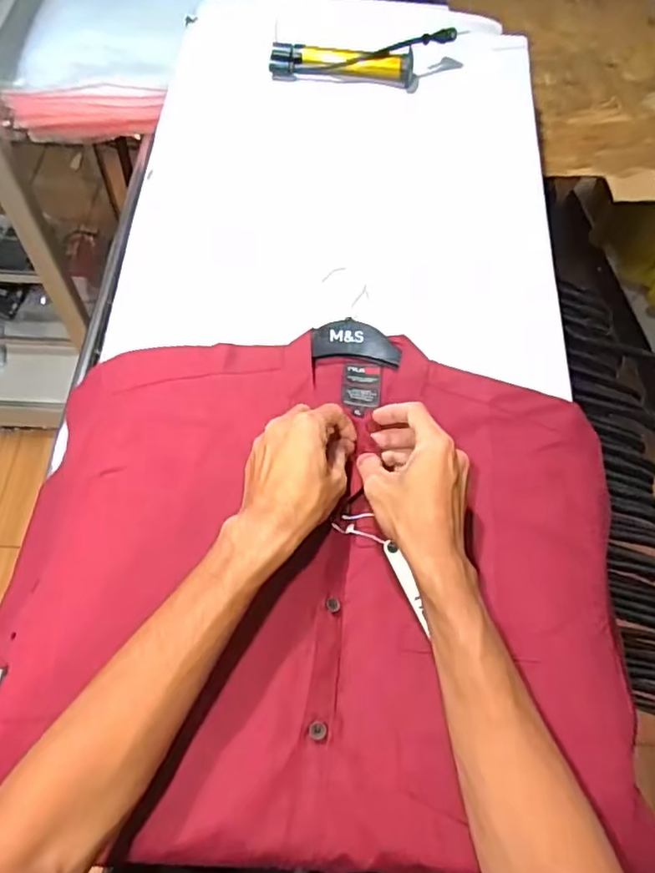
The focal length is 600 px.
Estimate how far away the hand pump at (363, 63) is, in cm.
78.2
